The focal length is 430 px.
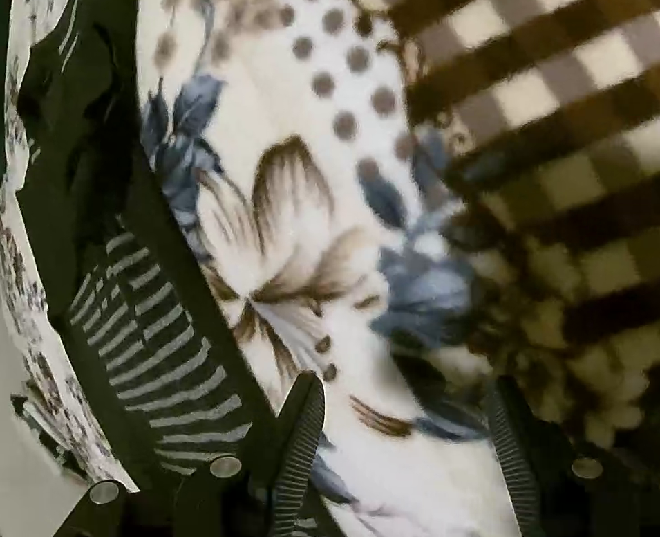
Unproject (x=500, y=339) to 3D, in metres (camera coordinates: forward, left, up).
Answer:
(0.132, -0.056, -0.024)

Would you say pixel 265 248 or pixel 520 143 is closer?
pixel 520 143

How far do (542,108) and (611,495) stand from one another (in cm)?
9.9

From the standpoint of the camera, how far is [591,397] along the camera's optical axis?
0.116 m

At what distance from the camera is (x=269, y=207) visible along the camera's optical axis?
17.7 centimetres

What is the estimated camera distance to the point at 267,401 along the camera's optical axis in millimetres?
224

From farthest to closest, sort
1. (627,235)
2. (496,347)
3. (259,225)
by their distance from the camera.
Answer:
(259,225) → (496,347) → (627,235)

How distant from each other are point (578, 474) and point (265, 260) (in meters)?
0.152

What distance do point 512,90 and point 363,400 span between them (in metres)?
0.135

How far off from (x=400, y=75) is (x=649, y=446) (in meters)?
0.152

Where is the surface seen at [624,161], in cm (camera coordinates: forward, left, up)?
(9.2, -7.8, 3.0)

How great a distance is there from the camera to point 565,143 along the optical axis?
0.332ft

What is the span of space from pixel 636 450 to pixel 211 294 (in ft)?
0.688

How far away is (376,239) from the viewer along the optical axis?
0.148m

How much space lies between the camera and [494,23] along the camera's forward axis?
102mm

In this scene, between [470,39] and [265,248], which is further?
[265,248]

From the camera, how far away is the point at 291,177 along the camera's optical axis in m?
0.165

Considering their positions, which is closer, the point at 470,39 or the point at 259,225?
the point at 470,39

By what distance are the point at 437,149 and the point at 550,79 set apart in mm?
41

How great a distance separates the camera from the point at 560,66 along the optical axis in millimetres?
95

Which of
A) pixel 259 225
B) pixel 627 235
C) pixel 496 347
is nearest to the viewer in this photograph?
pixel 627 235

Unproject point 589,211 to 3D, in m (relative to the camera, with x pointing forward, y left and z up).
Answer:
(0.103, -0.071, 0.016)

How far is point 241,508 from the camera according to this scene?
71mm
